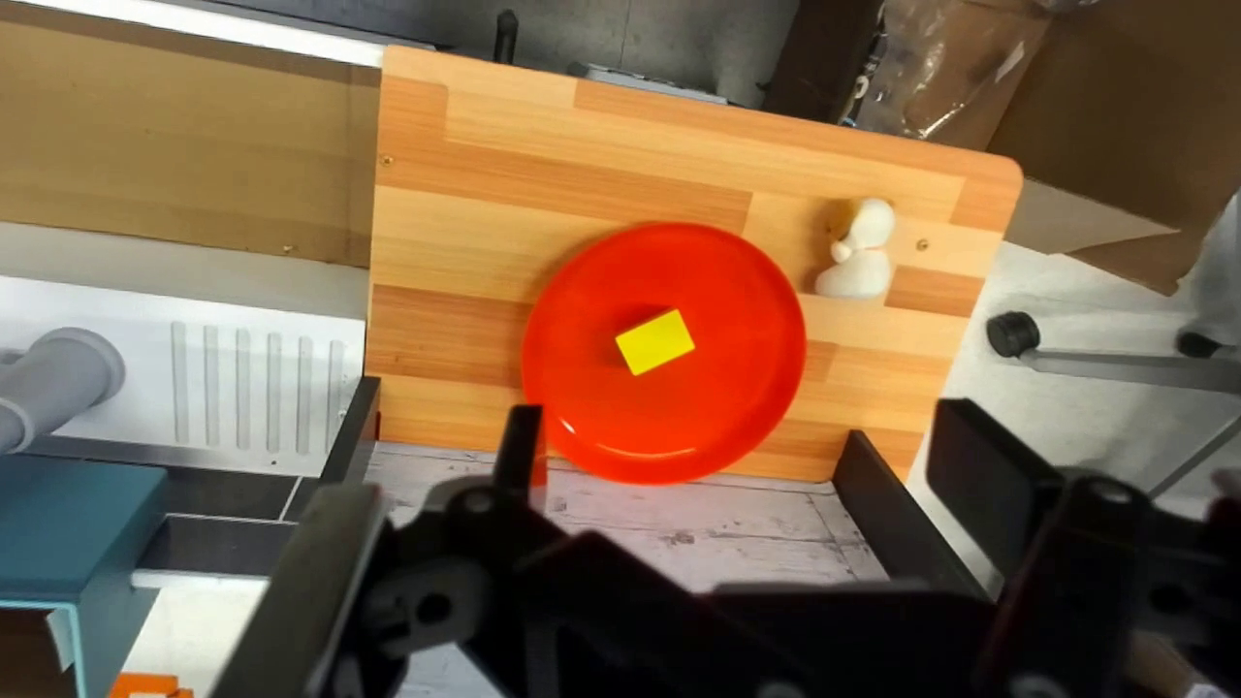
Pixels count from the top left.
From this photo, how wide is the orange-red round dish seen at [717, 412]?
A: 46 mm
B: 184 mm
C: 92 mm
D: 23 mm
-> B: 184 mm
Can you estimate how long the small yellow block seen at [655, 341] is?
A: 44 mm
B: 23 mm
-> A: 44 mm
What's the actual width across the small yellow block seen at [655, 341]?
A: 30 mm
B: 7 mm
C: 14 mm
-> A: 30 mm
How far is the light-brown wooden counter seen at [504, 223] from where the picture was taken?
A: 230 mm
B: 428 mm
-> B: 428 mm
